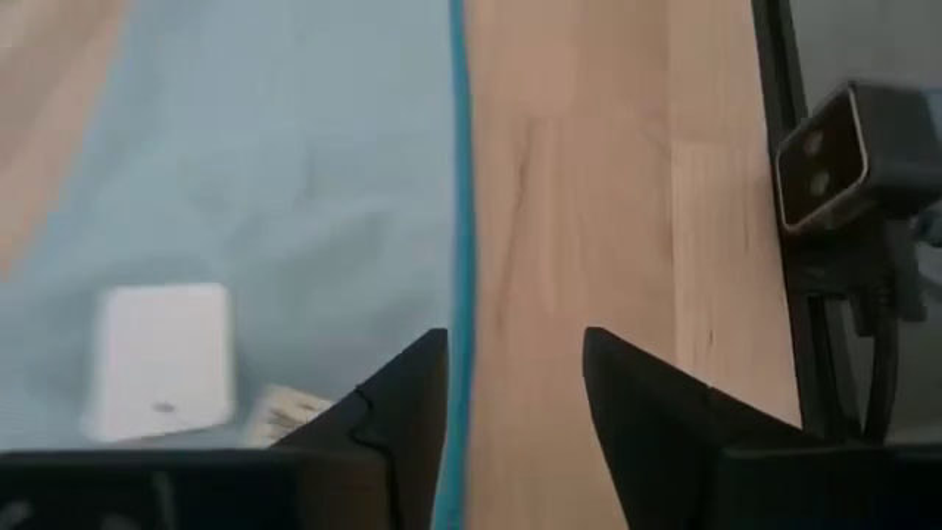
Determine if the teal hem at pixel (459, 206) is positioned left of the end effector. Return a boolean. True
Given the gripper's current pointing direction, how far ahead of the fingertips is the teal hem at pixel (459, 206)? 116 millimetres
